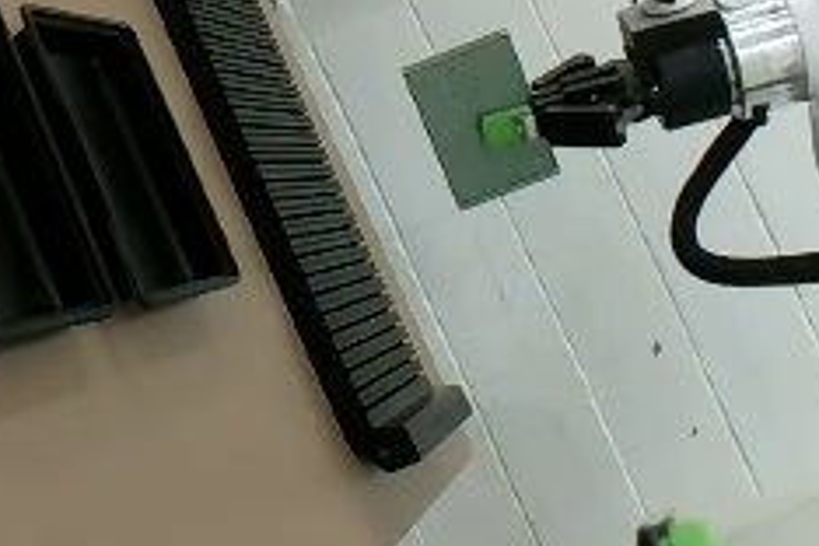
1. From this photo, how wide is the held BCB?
Approximately 72mm.
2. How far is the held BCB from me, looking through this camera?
Approximately 877mm.
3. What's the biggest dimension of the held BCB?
Approximately 110mm.
